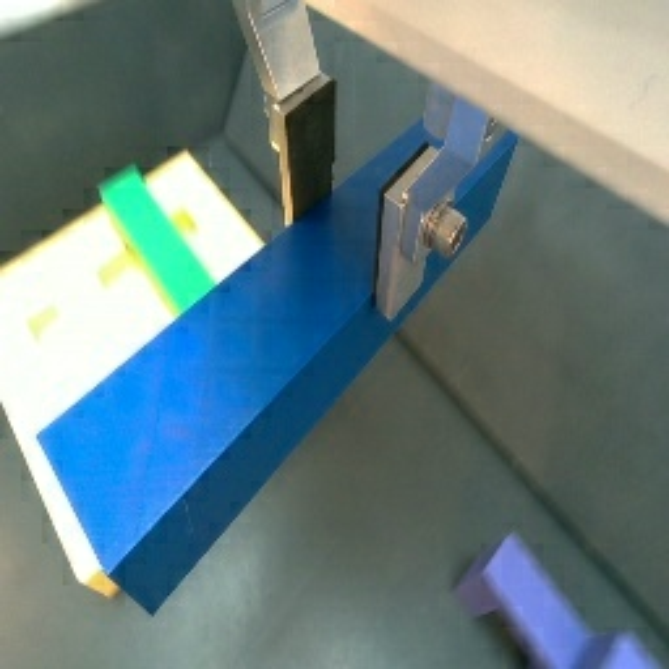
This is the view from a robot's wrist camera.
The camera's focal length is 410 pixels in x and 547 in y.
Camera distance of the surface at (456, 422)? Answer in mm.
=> 392 mm.
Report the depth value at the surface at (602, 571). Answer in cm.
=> 34.2 cm.
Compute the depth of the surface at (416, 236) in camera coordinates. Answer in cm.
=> 11.9 cm.
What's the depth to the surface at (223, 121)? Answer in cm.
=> 53.5 cm.
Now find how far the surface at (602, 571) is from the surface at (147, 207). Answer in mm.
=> 464 mm.
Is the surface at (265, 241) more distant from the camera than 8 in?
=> Yes.
